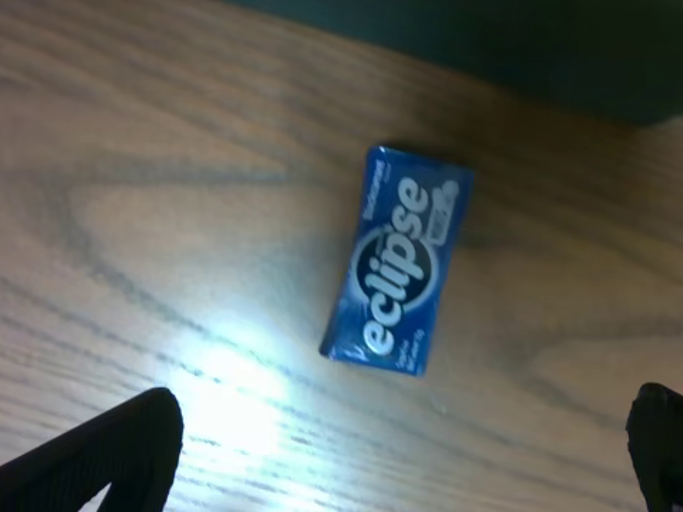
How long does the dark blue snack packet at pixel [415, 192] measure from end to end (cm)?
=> 7.6
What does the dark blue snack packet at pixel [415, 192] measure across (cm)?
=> 3.3
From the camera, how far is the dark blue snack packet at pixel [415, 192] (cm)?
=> 16.2
